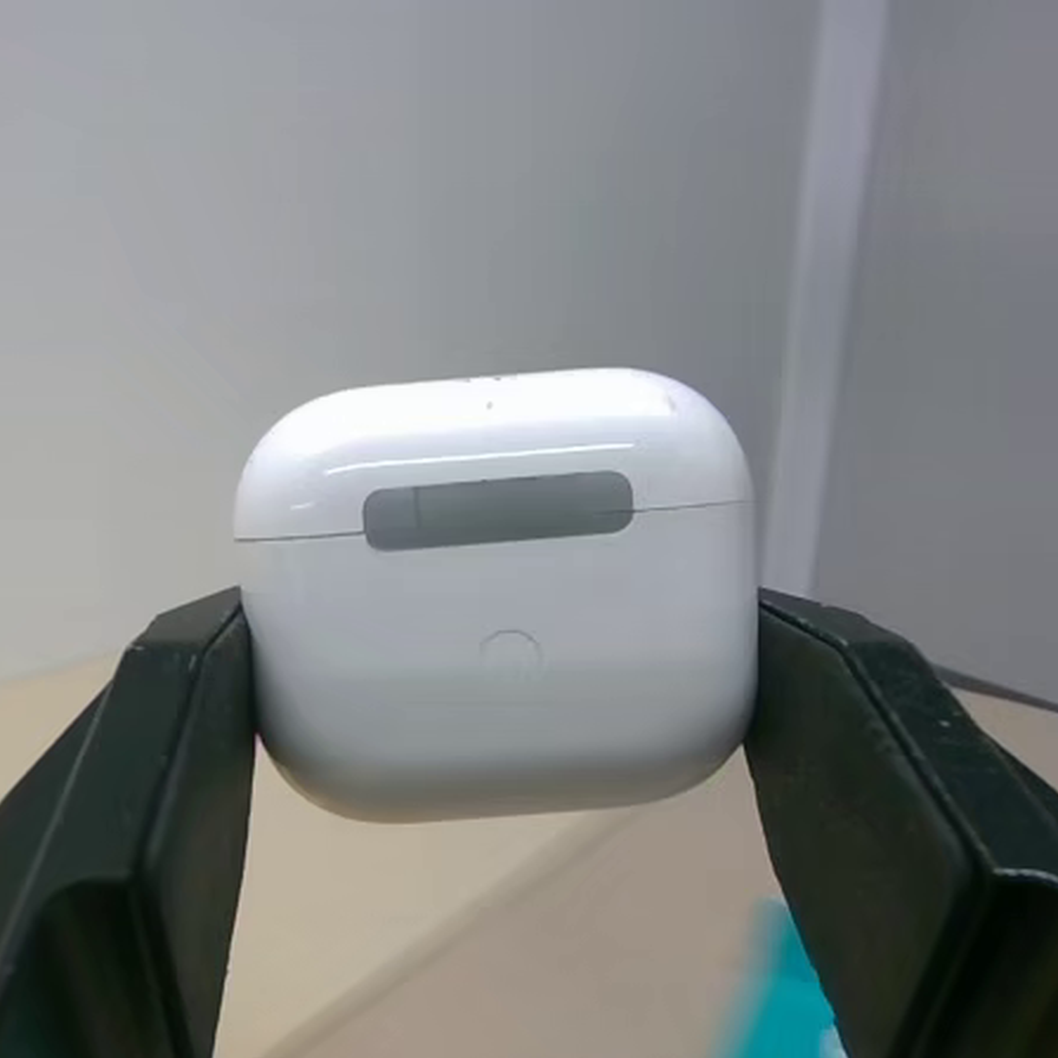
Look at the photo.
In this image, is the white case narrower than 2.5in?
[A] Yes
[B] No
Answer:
A
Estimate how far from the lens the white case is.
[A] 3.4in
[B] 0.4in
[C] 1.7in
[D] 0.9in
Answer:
A
